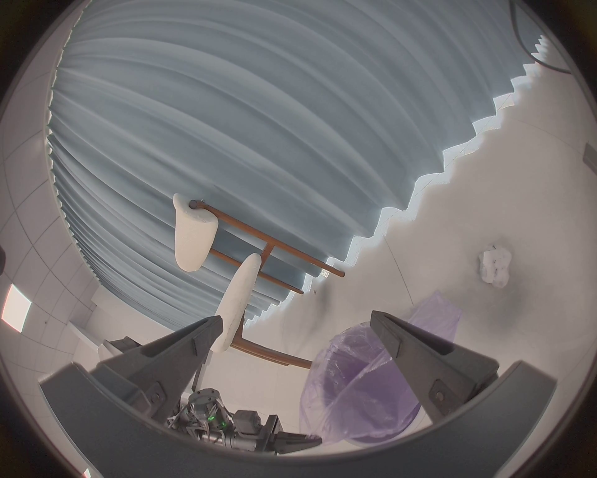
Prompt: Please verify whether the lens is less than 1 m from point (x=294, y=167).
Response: Yes

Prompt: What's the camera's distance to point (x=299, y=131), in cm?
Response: The depth is 47.0 cm.

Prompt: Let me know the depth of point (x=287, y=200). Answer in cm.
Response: Depth: 63.8 cm.

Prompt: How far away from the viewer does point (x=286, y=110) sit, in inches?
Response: Looks like 16.1 in.

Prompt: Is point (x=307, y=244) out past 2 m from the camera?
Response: No

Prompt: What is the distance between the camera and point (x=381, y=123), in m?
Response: 0.419 m from the camera.

